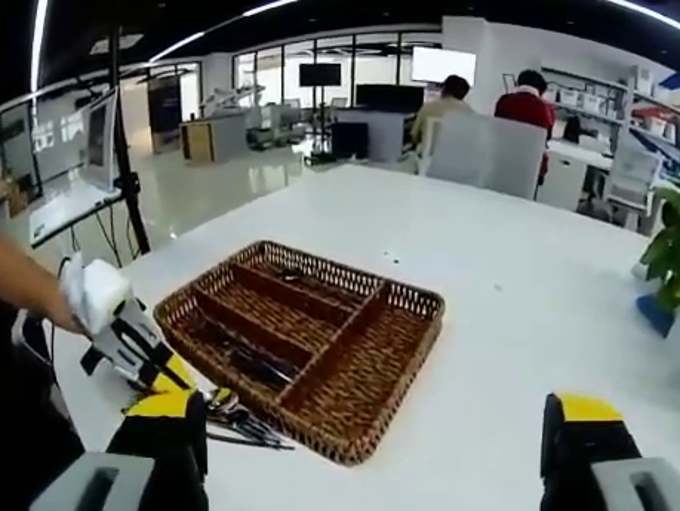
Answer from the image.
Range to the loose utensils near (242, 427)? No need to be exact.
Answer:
about 30 cm
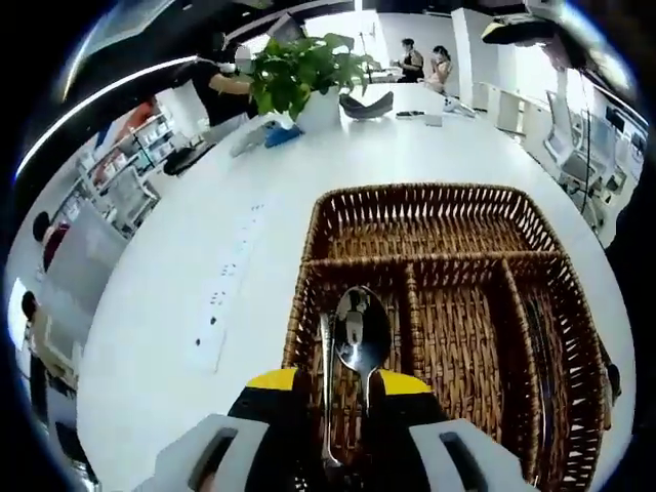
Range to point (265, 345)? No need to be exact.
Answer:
about 19 cm
